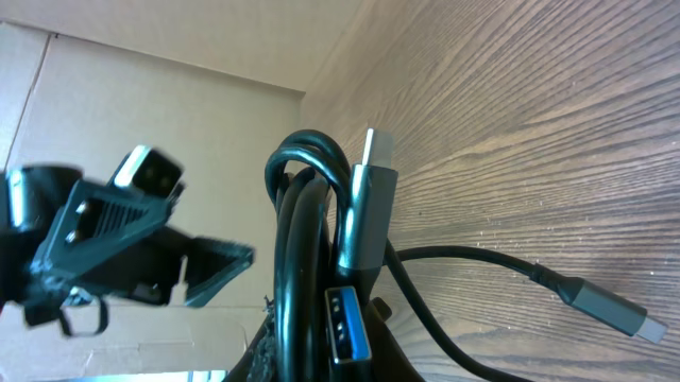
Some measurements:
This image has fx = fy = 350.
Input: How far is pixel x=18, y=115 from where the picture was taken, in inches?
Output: 32.8 in or so.
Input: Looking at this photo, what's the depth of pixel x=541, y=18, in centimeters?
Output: It's roughly 27.3 cm from the lens.
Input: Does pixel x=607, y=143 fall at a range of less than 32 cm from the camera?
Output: yes
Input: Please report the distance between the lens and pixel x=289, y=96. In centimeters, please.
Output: Approximately 106.1 cm.
